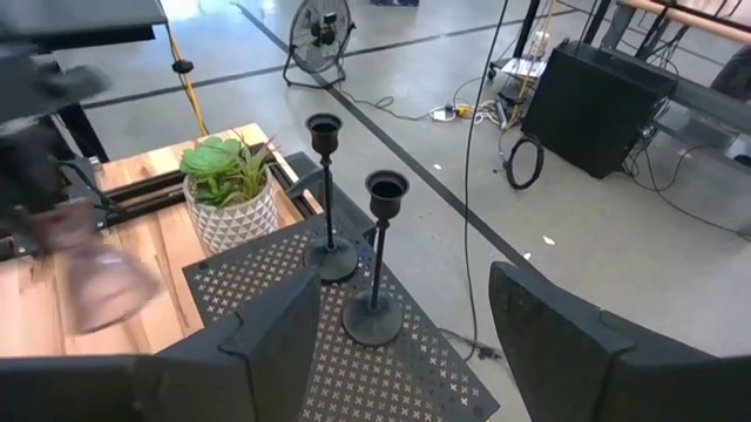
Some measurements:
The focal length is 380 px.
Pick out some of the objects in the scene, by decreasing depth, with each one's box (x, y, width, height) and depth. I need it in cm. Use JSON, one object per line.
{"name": "black floor fan", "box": [283, 0, 73, 89], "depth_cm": 260.1}
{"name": "black computer case", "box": [522, 42, 154, 136], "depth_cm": 217.3}
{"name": "potted succulent plant", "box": [180, 137, 98, 116], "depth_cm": 55.8}
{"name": "black candlestick holder", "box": [305, 114, 53, 170], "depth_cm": 47.2}
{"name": "black candlestick holder", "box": [341, 170, 69, 177], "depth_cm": 41.9}
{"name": "black perforated placemat", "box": [183, 216, 316, 206], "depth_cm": 39.5}

